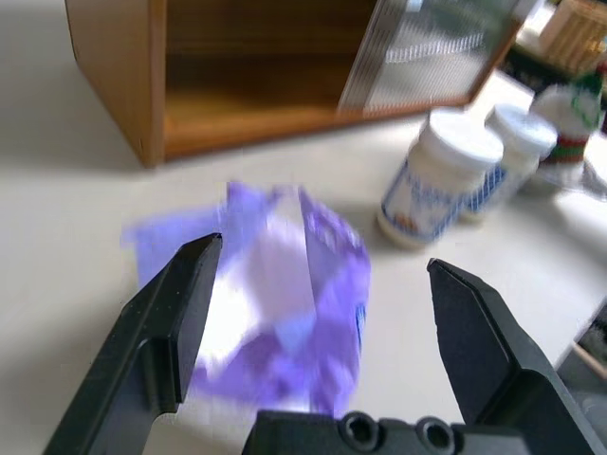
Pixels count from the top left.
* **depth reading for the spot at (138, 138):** 27.5 cm
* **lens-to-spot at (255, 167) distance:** 32.7 cm
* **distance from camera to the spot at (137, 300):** 7.6 cm
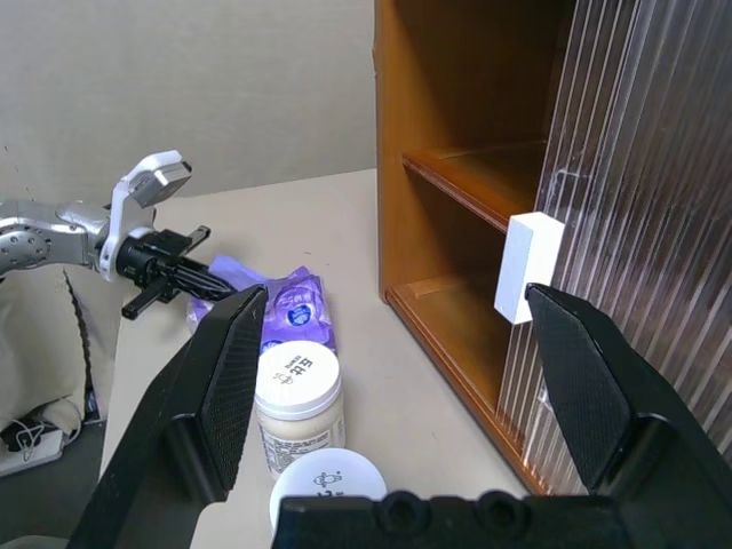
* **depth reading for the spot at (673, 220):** 16.2 cm
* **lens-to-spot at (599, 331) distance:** 8.4 cm
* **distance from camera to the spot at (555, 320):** 9.5 cm
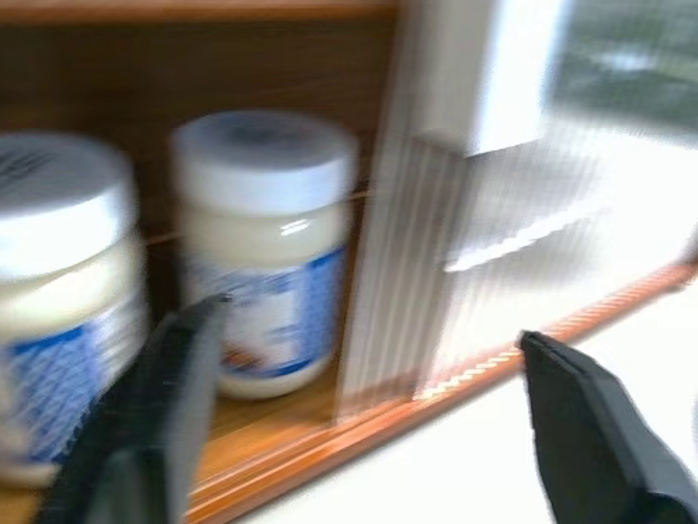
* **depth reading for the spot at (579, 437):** 8.7 cm
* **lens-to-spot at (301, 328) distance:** 20.9 cm
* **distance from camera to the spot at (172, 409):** 7.4 cm
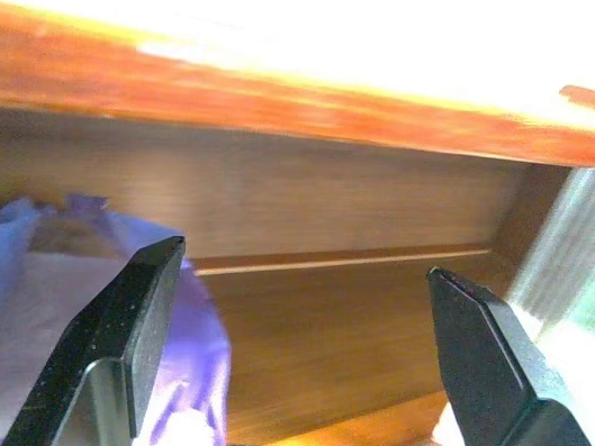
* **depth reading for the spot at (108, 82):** 6.8 cm
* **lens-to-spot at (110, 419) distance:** 7.2 cm
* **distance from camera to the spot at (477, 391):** 8.9 cm
